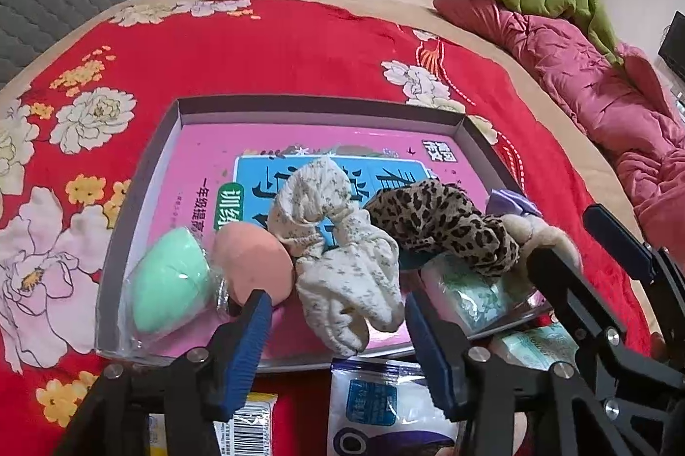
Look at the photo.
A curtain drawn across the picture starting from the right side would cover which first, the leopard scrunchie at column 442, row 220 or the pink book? The leopard scrunchie.
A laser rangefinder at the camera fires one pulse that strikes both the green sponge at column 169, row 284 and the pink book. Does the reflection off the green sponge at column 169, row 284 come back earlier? Yes.
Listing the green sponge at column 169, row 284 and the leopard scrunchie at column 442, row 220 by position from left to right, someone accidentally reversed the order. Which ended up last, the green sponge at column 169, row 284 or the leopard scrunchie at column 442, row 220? The green sponge.
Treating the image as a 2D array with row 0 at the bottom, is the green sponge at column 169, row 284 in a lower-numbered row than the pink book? Yes.
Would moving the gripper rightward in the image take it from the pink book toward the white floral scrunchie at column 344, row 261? Yes.
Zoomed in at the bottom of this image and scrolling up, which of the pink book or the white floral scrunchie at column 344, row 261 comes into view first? The white floral scrunchie.
